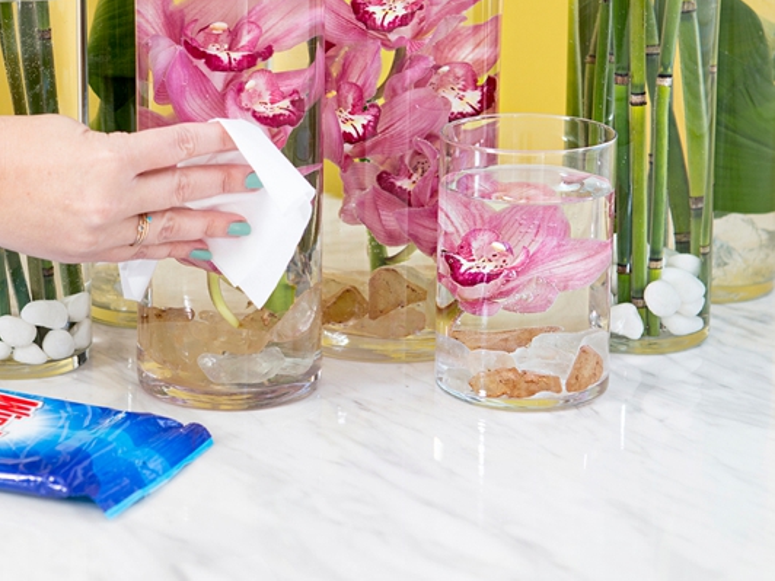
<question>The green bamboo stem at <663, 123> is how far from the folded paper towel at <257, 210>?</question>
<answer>Estimated: 0.28 m.</answer>
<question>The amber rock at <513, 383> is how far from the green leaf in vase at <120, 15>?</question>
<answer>Estimated: 0.36 m.</answer>
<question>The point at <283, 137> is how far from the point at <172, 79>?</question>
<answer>Estimated: 0.07 m.</answer>
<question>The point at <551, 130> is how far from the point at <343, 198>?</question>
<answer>Estimated: 0.14 m.</answer>
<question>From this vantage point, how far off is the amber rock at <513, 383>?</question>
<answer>About 1.28 m.</answer>
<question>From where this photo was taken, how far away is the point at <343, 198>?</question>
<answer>The depth is 1.35 m.</answer>
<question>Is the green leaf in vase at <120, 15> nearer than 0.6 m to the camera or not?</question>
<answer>no</answer>
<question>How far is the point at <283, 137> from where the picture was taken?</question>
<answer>I'd say 1.25 m.</answer>
